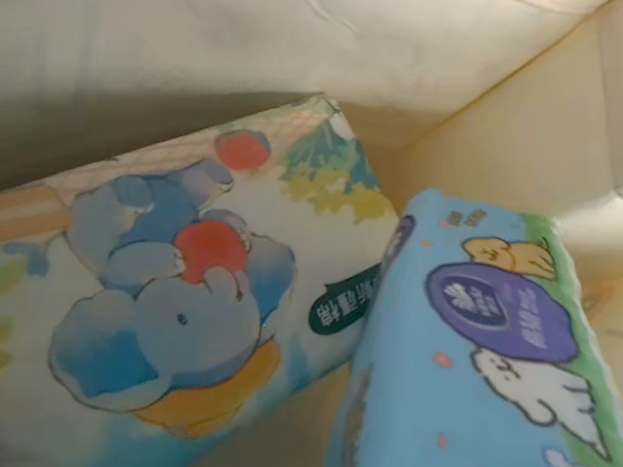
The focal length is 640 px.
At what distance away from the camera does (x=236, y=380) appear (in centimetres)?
20.5

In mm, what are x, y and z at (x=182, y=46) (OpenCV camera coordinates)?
(-36, -53, 200)

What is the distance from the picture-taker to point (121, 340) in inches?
7.78

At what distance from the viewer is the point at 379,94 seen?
242mm

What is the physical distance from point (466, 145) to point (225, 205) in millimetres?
97

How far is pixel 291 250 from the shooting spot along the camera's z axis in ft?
0.721

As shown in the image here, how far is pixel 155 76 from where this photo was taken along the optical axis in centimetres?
21.0

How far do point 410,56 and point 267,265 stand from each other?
3.16 inches

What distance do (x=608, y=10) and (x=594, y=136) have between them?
0.132ft

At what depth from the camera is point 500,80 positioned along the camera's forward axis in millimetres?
230

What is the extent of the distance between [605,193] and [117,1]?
0.477ft

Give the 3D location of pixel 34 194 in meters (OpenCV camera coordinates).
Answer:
(-0.073, -0.012, 0.202)

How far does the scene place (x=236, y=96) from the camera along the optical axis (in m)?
0.234

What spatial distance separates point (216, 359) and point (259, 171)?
5.8cm

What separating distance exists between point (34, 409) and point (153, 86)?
0.292 feet

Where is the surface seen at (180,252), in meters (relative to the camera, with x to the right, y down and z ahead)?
(-0.036, 0.004, 0.209)

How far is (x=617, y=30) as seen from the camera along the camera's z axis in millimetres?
186

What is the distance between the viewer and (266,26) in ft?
0.654
